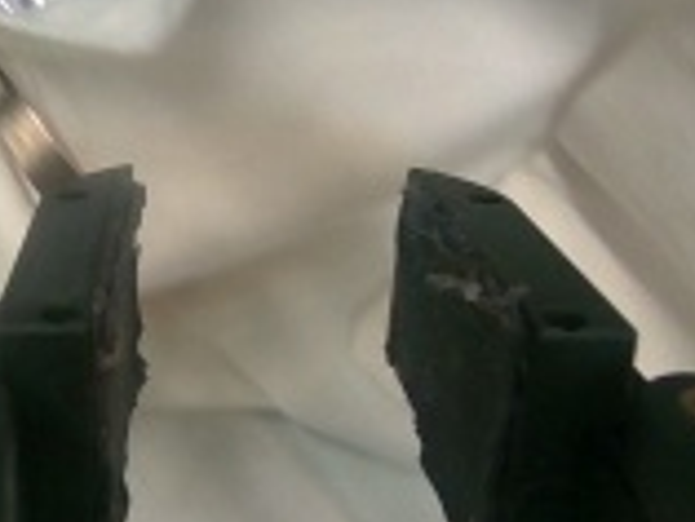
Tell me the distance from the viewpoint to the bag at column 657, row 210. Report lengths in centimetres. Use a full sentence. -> The image puts the bag at column 657, row 210 at a depth of 19.2 centimetres.
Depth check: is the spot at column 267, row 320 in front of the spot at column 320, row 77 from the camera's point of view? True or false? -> False
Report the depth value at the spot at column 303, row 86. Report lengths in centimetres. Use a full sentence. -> The spot at column 303, row 86 lies at roughly 16.6 centimetres from the camera.
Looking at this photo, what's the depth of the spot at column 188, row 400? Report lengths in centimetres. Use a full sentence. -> In this image, the depth of the spot at column 188, row 400 is roughly 23.2 centimetres.
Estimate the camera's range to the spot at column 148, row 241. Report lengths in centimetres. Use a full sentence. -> The spot at column 148, row 241 lies at roughly 17.4 centimetres from the camera.
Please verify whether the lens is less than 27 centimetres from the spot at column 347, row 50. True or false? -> True
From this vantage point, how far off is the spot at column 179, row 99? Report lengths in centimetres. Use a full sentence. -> The spot at column 179, row 99 is at a depth of 16.2 centimetres.
